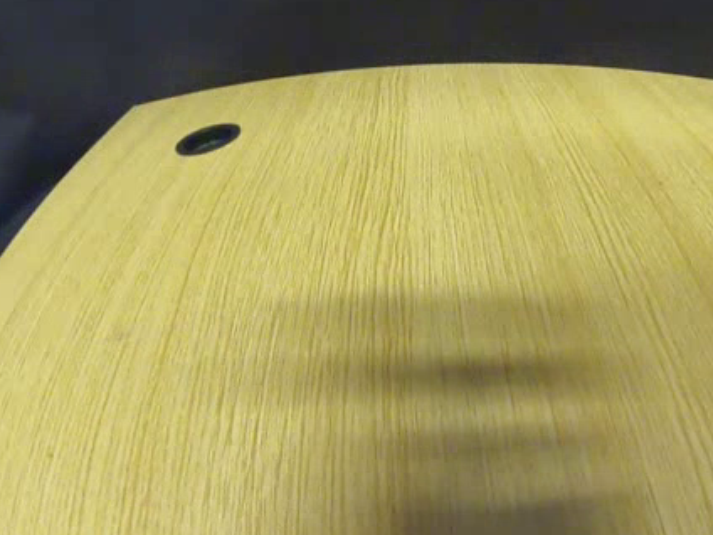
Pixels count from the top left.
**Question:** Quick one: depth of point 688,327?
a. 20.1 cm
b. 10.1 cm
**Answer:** a.

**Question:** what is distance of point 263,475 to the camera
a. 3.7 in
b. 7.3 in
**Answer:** b.

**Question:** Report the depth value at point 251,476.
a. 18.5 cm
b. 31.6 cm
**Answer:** a.

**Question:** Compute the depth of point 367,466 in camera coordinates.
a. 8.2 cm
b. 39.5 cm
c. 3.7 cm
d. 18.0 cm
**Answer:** d.

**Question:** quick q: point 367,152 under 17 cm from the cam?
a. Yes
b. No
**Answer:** b.

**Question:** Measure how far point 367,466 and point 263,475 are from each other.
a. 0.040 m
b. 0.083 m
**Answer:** a.

